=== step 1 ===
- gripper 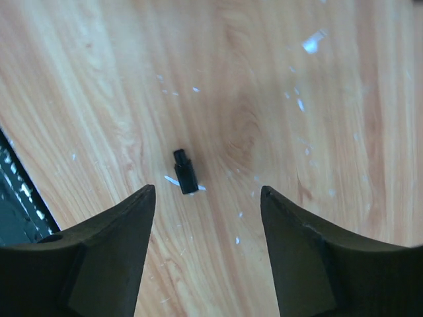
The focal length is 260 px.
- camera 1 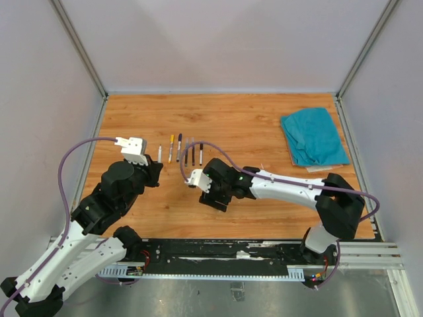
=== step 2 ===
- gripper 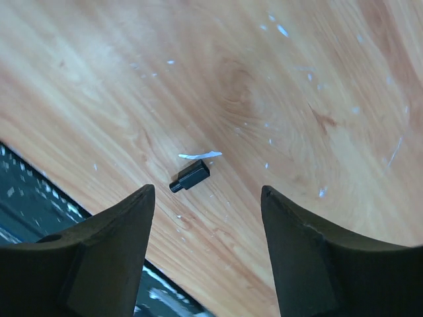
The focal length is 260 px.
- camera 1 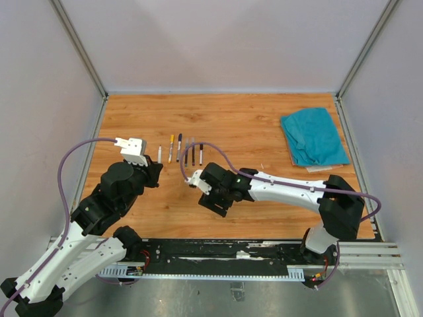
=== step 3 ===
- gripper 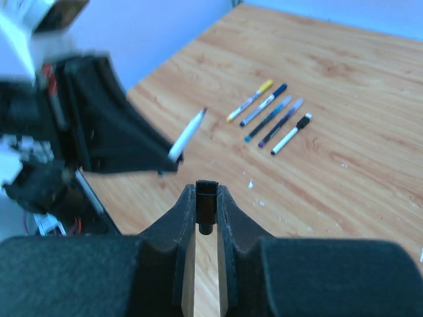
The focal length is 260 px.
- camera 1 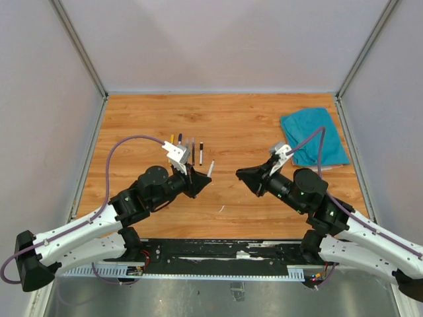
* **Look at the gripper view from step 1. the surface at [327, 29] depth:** 6.9 in
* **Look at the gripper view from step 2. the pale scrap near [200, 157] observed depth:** 8.1 in
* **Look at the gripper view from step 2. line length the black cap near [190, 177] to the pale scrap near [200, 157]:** 0.7 in
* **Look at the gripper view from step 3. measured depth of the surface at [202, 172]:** 19.8 in
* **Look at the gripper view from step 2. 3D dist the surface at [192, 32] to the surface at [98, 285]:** 6.1 in
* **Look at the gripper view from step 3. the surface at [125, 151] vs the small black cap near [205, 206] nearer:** the small black cap near [205, 206]
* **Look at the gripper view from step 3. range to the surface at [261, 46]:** 26.8 in
